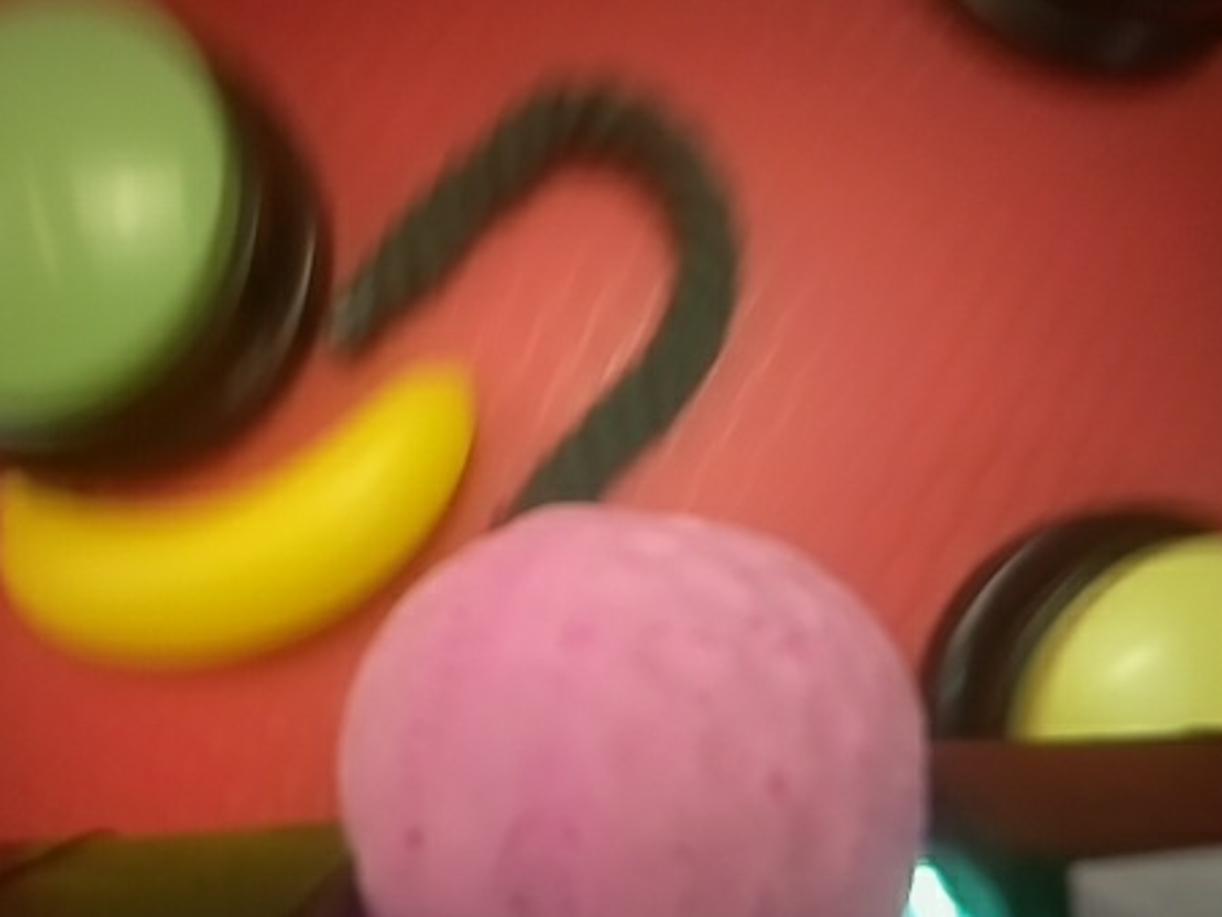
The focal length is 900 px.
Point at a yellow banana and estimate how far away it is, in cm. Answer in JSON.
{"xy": [235, 534], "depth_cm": 16.6}
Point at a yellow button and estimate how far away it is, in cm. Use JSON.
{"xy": [1204, 638], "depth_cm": 15.3}
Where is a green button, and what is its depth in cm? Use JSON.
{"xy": [42, 194], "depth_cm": 14.7}
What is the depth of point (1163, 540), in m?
0.16
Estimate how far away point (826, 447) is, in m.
0.19
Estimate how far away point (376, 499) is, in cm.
16.9
